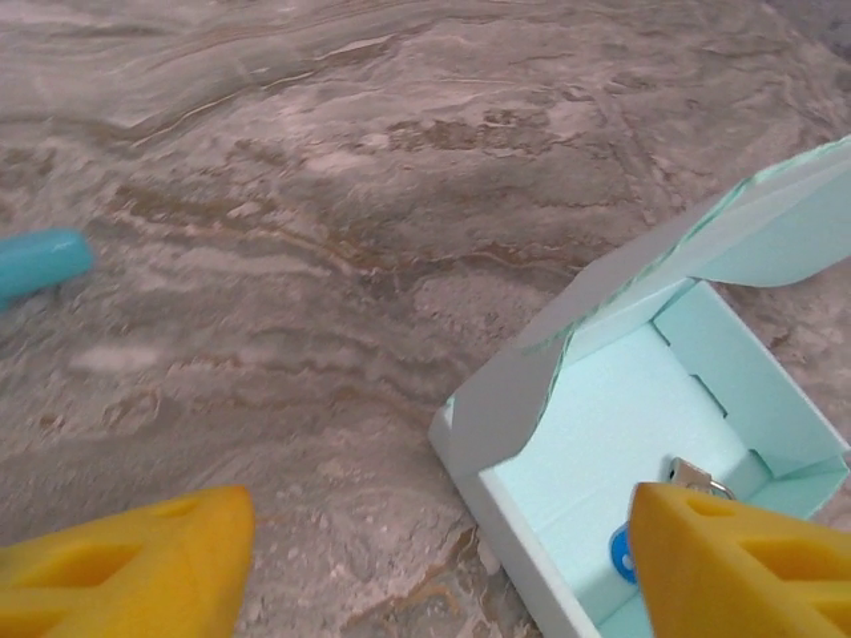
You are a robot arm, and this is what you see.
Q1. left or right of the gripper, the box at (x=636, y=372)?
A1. Right for the box at (x=636, y=372).

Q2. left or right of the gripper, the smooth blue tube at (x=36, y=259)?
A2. Left for the smooth blue tube at (x=36, y=259).

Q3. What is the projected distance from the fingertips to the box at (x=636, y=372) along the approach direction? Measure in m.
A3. 0.165m or so.

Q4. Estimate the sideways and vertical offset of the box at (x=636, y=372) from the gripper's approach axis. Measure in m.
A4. Go 0.103m to the right and 0.070m down.

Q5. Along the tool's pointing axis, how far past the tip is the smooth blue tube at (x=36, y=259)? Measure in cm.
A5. 13.1cm along the approach axis.

